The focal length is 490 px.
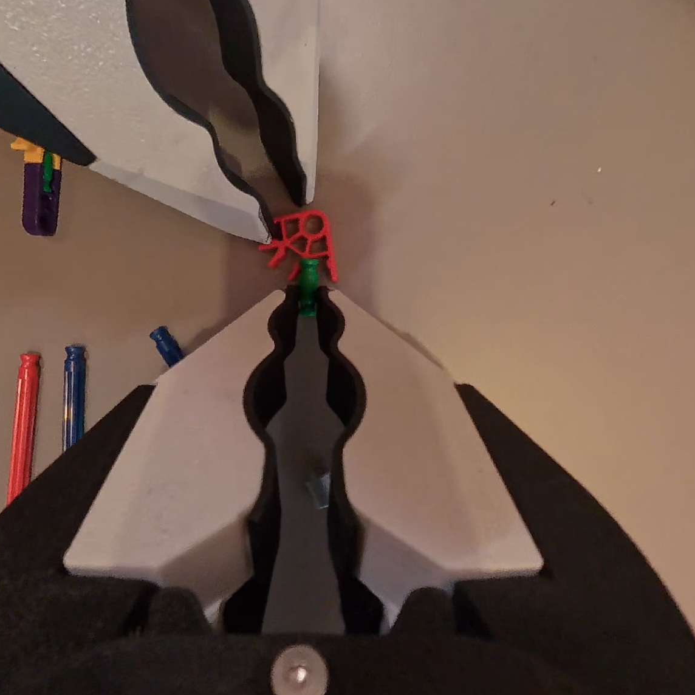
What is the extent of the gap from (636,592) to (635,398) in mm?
102

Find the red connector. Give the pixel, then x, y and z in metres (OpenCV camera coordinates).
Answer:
(306,231), at (-0.015, -0.038, 0.158)

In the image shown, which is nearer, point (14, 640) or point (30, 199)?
point (14, 640)

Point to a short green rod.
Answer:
(308,282)

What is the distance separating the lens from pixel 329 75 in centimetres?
15.7

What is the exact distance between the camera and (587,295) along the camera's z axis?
0.506 ft

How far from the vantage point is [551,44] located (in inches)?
6.01

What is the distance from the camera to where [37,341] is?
0.167 metres

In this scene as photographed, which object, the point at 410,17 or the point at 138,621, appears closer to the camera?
the point at 138,621

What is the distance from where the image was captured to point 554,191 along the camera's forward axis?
154 mm

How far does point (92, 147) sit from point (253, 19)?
4.3cm

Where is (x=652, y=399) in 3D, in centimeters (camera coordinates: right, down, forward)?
(8.8, 1.5, 15.4)

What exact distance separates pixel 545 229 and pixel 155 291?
5.03 inches

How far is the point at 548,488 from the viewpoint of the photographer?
3.09 inches

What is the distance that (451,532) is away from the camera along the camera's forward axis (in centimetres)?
7.0

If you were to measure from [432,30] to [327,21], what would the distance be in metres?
0.034

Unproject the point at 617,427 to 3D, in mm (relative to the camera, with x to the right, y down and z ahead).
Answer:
(79, 23, 155)

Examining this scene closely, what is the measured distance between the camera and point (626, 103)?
0.152m
